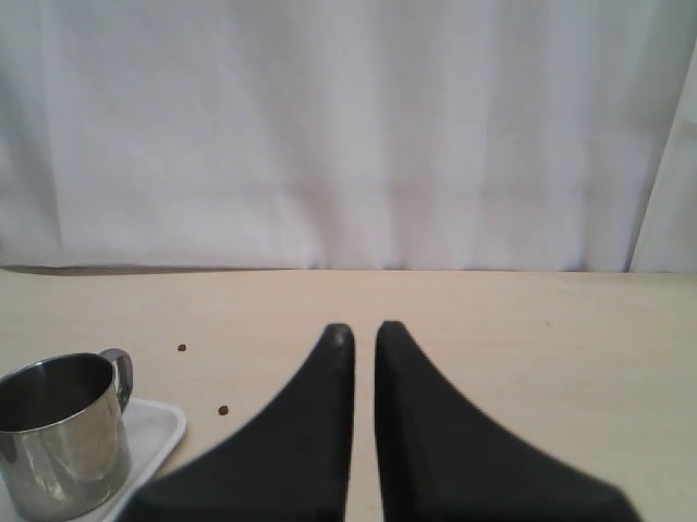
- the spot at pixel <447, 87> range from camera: 66.1 centimetres.
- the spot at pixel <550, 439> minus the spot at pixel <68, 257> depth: -32.2 centimetres.
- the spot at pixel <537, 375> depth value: 52.8 centimetres.
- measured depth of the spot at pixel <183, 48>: 64.5 centimetres.
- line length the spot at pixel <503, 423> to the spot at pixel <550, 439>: 3.8 centimetres.
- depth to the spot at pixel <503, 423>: 46.0 centimetres.
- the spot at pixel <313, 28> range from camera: 63.5 centimetres.
